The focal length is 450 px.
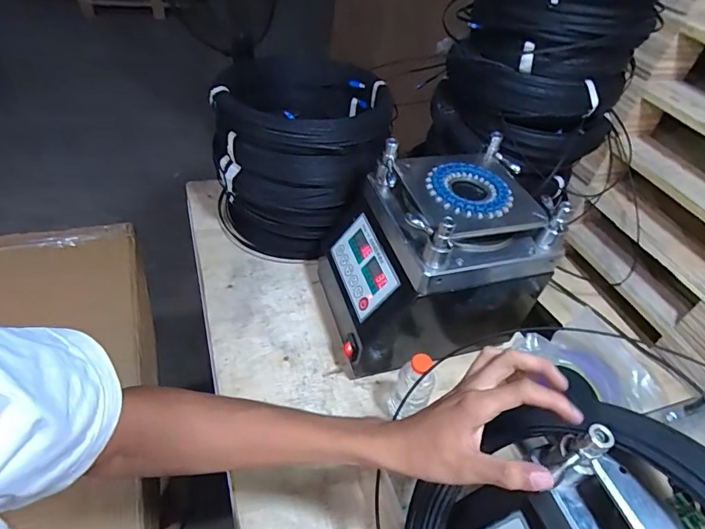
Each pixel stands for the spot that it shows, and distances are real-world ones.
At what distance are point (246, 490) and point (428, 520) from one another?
24.9cm

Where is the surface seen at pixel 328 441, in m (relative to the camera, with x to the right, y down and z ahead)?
(-0.022, 0.158, 0.402)

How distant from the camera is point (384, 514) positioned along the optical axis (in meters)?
0.539

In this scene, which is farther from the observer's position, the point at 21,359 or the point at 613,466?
the point at 613,466

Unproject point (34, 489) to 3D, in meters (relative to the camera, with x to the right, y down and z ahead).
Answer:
(-0.203, 0.144, 0.286)

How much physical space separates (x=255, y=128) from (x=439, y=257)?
1.147 ft

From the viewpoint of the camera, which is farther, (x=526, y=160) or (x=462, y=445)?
(x=526, y=160)

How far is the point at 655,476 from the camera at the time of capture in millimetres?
355

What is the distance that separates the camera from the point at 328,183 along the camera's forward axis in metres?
0.740

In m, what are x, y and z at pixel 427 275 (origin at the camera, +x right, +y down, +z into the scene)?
(0.092, 0.014, 0.549)

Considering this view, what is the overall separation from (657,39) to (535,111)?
265mm

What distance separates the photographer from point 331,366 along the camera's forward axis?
2.333ft

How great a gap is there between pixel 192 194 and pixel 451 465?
79.5 centimetres

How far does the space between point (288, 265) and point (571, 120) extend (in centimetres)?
58.0

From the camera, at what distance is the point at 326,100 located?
36.03 inches

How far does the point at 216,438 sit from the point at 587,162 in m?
0.953

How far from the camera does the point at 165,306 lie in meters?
1.694

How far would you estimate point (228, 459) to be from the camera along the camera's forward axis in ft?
1.318

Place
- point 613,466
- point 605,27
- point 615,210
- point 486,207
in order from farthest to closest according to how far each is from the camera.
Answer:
point 615,210 → point 605,27 → point 486,207 → point 613,466

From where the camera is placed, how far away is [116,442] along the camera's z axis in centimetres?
38.2

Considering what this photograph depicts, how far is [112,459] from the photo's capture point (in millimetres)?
385

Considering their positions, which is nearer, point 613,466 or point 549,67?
point 613,466

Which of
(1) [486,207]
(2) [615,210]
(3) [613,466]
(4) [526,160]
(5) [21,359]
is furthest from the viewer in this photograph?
(2) [615,210]
